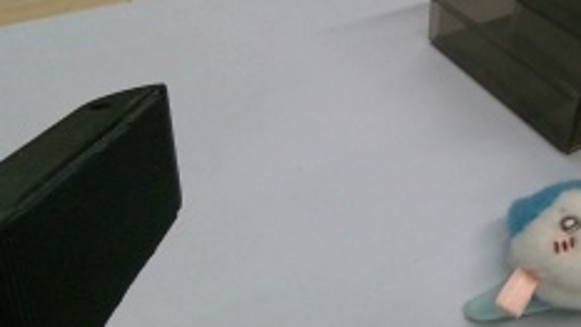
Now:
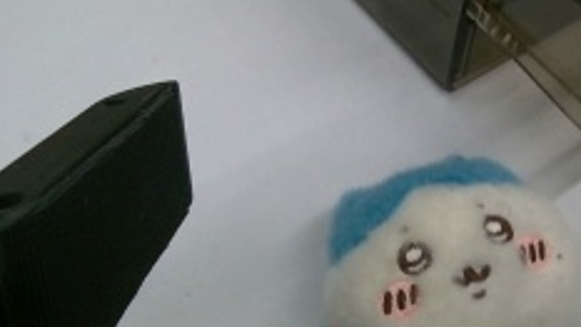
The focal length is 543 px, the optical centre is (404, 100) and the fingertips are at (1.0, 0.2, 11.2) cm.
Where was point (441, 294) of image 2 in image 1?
out of view
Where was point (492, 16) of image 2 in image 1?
out of view
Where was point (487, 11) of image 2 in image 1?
out of view
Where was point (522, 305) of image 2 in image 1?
out of view
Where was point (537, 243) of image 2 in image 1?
out of view
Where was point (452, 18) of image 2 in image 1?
[573, 102]
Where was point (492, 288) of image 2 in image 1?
out of view
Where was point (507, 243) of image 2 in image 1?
out of view
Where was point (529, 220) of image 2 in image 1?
out of view
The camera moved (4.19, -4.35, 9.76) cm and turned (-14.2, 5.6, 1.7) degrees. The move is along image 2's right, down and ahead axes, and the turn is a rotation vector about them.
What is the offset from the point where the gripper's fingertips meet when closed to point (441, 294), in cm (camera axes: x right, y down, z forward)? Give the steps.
In image 1: out of view, so can't triangulate
Estimated depth ≈ 11.9 cm
Right of the camera = (x - centre x) * depth / focal length = (441 - 404) * 11.9 / 543 = 0.8 cm
Down from the camera = (y - centre y) * depth / focal length = (294 - 100) * 11.9 / 543 = 4.3 cm
From the fingertips = (right, down, depth) - fingertips = (0.8, 4.3, 11.9) - (1.0, 0.2, 11.2) = (-0.2, 4.1, 0.7) cm
Would the fingertips close on that exact spot? no
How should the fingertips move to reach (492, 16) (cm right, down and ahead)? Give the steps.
In image 1: out of view, so can't triangulate
Estimated depth ≈ 16.9 cm
Right of the camera = (x - centre x) * depth / focal length = (492 - 404) * 16.9 / 543 = 2.7 cm
Down from the camera = (y - centre y) * depth / focal length = (16 - 100) * 16.9 / 543 = -2.6 cm
From the fingertips = (right, down, depth) - fingertips = (2.7, -2.6, 16.9) - (1.0, 0.2, 11.2) = (1.7, -2.8, 5.7) cm
Would the fingertips close on that exact spot? no
